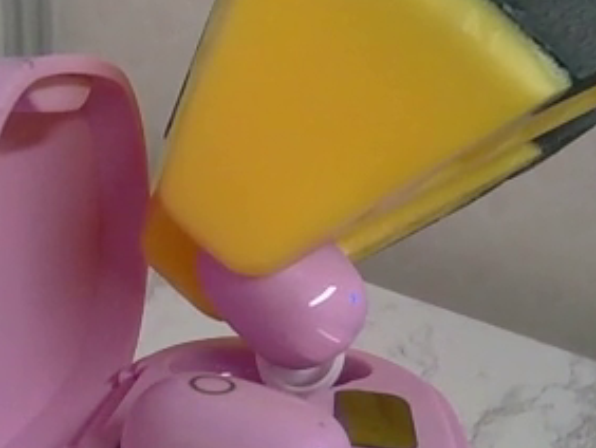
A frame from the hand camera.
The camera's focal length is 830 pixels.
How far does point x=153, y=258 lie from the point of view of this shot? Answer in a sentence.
The distance from the camera to point x=153, y=258 is 98 millimeters.

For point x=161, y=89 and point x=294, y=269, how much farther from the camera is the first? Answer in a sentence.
Depth-wise, point x=161, y=89 exceeds point x=294, y=269 by 717 millimeters.

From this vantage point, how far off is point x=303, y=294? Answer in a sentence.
Relative to the camera, point x=303, y=294 sits at a depth of 89 millimeters.

